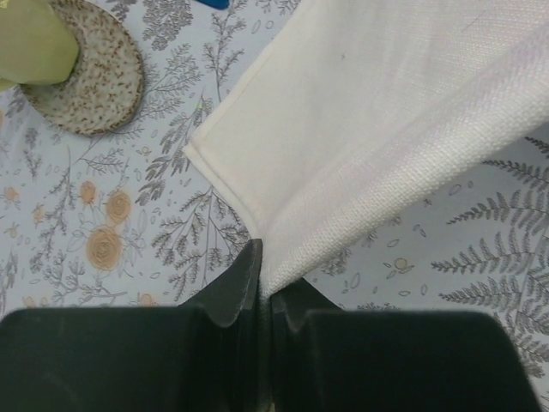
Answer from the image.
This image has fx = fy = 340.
| the point at (227, 88) or the point at (48, 192) farther away | the point at (48, 192) |
| the point at (522, 101) to the point at (48, 192) straight line | 14.8 in |
| the point at (226, 286) depth from viewpoint | 3.7 in |
| camera depth of the point at (488, 250) | 8.1 in |
| the point at (522, 101) depth | 2.7 in |
